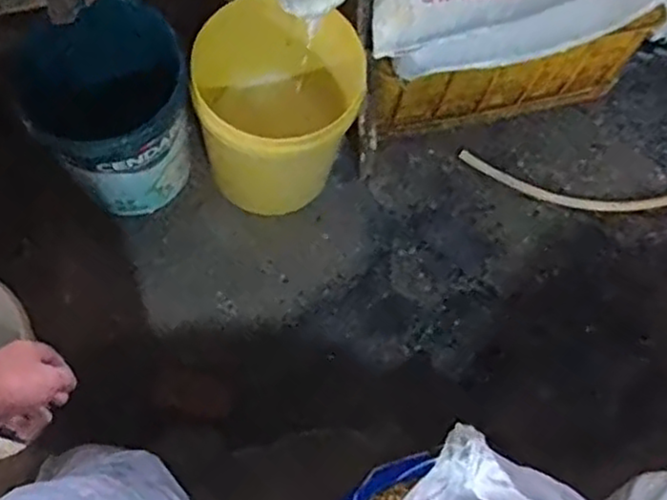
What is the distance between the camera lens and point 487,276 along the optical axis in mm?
1527

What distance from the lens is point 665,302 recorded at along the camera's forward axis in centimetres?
153.7

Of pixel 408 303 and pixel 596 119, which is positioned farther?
pixel 596 119

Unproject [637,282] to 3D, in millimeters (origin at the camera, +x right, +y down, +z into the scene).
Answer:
(607, 68, 1549)

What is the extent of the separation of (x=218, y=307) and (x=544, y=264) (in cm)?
67.2

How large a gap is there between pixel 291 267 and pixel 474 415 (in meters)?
0.467

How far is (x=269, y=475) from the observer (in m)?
1.386

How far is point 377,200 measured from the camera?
5.095ft

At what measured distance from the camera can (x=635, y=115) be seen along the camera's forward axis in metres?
1.705

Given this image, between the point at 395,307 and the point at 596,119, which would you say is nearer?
the point at 395,307

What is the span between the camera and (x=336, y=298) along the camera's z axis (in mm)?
1512

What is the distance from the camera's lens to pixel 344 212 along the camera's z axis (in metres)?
1.552

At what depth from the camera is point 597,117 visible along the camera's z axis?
1.689m

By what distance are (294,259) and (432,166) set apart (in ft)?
1.183

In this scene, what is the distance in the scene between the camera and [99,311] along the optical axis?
141.2cm

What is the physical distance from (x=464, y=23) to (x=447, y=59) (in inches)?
3.70

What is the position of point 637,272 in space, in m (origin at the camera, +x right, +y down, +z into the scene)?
(0.611, 0.047, 1.559)

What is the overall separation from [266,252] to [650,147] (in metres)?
0.871

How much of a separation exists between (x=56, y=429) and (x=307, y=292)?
1.893 ft

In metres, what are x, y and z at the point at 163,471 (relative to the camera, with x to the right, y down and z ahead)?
(-0.211, 0.277, 0.863)

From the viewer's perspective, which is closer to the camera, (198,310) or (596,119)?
(198,310)
